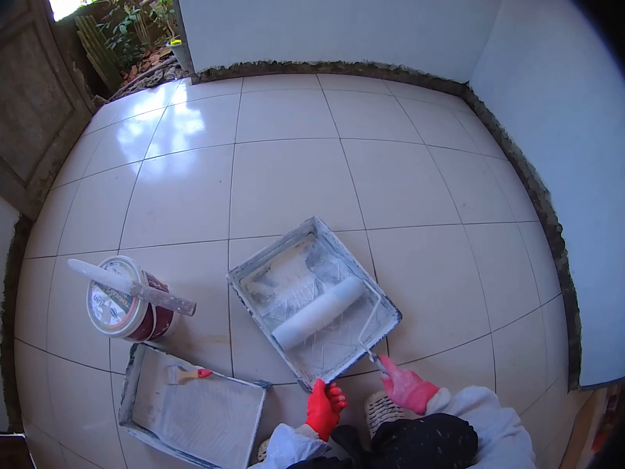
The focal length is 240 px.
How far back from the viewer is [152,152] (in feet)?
7.82

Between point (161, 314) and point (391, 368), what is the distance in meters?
0.51

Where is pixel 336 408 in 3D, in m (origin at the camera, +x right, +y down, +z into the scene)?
(0.058, 0.369, 0.416)

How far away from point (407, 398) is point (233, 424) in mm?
392

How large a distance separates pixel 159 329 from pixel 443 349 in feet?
2.45

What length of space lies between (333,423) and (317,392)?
7.8cm

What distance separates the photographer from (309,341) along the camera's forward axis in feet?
1.73

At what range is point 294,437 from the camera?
30.8cm

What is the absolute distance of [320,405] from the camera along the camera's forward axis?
1.269 feet

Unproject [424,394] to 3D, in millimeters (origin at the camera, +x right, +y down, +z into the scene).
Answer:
(208, 282, 328)

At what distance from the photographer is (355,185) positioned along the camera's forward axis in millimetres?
790

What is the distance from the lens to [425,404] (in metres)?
0.31

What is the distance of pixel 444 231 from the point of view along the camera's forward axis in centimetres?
73.8

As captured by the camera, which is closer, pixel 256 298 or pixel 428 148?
pixel 256 298

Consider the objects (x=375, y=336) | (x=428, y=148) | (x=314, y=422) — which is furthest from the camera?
(x=428, y=148)

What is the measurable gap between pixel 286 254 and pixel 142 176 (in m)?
0.64

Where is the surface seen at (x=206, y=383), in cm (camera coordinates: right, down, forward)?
(-24.5, 35.3, 44.9)

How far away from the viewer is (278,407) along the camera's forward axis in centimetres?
46.4

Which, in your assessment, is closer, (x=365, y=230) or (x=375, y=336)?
(x=375, y=336)

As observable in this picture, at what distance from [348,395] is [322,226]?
45.4 centimetres

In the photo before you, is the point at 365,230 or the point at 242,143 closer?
the point at 365,230

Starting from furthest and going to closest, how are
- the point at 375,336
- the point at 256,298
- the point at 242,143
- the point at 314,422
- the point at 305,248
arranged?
the point at 242,143 > the point at 305,248 > the point at 256,298 > the point at 375,336 > the point at 314,422

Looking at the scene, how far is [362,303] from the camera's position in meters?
0.58
